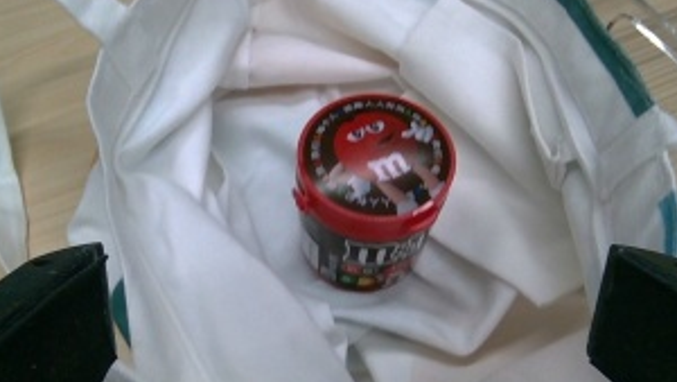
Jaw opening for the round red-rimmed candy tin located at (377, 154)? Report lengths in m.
Just about 0.057 m.
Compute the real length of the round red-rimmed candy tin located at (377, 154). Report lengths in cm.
I make the round red-rimmed candy tin located at (377, 154) about 8.8 cm.
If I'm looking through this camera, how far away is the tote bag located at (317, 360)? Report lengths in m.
Maybe 0.188 m.
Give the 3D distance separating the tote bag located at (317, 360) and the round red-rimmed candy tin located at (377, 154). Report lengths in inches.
About 3.3 in.
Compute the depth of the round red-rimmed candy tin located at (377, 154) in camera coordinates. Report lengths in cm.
19.4 cm from the camera.
